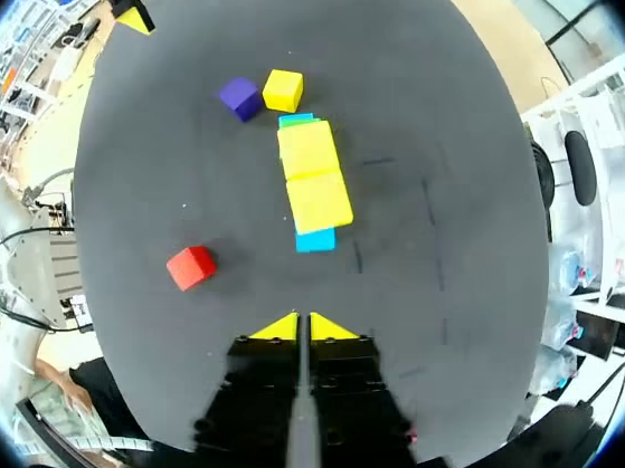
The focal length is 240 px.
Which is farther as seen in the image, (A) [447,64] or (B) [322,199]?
(A) [447,64]

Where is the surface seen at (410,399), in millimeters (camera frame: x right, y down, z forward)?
(118, 199, 214)

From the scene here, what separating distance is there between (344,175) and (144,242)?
226 millimetres

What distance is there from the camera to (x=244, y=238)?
0.21 m

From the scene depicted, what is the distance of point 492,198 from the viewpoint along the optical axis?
21.2 centimetres

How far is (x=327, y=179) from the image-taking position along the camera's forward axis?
0.12 metres

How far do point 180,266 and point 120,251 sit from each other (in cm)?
11.9

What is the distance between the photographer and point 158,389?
8.49 inches

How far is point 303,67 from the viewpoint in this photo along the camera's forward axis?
21.2 centimetres

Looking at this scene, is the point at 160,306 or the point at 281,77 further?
the point at 160,306

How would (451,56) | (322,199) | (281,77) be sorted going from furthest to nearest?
(451,56)
(281,77)
(322,199)

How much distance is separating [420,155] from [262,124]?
0.16m

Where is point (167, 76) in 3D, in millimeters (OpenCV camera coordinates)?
(-190, -204, 213)

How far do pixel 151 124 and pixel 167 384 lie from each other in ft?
1.07

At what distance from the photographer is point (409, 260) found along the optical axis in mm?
214

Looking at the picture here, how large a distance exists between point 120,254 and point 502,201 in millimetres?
462

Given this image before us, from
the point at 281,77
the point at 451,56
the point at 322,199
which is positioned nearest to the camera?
the point at 322,199

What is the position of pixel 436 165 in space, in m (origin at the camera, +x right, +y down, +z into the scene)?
(0.128, -0.070, 0.213)

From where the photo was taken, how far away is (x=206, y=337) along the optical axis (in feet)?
0.71

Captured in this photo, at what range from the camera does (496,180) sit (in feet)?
0.69

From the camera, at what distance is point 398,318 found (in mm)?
214

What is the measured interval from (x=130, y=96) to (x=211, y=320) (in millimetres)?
318
